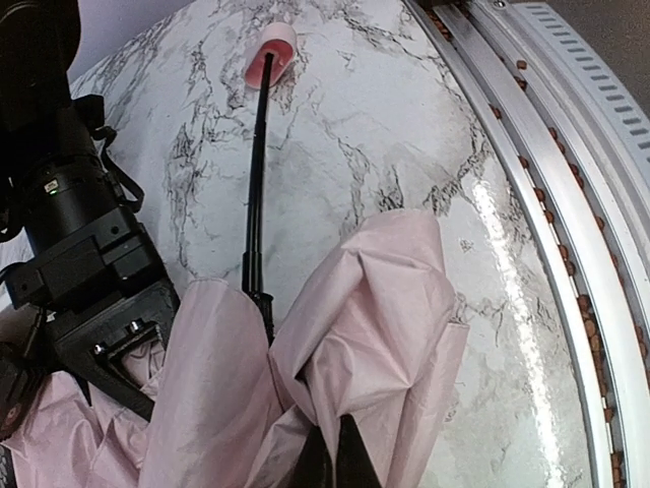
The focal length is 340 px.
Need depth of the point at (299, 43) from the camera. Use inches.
I'd estimate 10.2 inches.

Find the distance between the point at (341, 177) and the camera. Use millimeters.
195 millimeters, roughly.

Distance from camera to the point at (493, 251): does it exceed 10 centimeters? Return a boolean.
True

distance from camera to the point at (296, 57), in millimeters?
Roughly 253 millimeters from the viewpoint.

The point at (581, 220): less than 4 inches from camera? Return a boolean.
False

